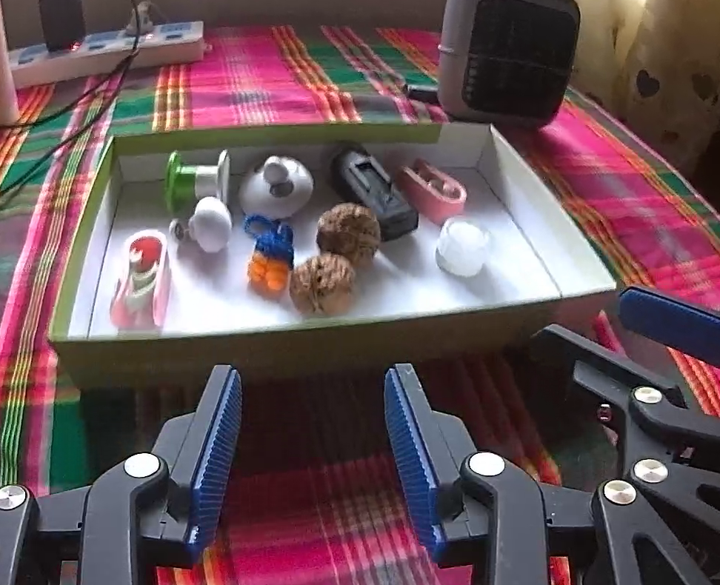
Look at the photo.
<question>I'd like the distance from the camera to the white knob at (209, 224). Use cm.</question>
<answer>20.2cm or so.</answer>
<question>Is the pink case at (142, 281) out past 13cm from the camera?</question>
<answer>Yep</answer>
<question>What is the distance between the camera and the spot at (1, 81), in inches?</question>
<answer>About 10.1in from the camera.</answer>
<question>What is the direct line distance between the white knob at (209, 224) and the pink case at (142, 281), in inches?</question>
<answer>Around 1.6in, point to point.</answer>
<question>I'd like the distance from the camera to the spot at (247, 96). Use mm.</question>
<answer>Close to 341mm.</answer>
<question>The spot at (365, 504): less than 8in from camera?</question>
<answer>Yep</answer>
